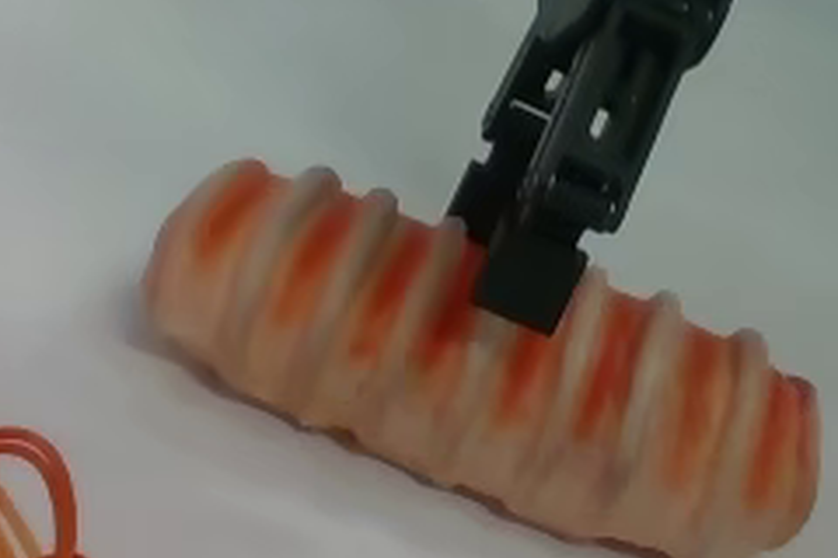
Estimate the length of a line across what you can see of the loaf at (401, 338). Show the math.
Physical size ≈ 13.8 cm
Opposite edges: (154, 248), (816, 490)
Apparent size = √((816 - 154)² + (490 - 248)²) = 705 px
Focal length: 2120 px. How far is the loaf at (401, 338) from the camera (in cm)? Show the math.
Depth = focal length · physical size / apparent size = 2120 · 13.8 / 705 = 41.5 cm
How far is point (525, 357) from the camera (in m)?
0.406
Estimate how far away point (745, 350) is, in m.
0.431
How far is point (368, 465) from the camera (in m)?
0.417
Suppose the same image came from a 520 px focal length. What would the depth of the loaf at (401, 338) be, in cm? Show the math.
Depth = focal length · physical size / apparent size = 520 · 13.8 / 705 = 10.2 cm
